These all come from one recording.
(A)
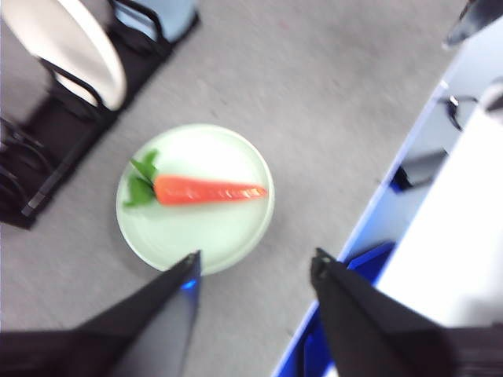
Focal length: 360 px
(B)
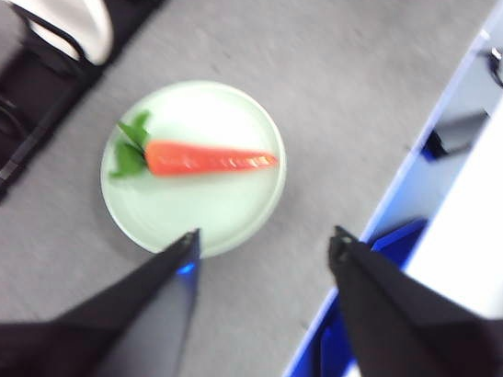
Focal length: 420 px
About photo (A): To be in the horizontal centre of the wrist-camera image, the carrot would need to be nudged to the right.
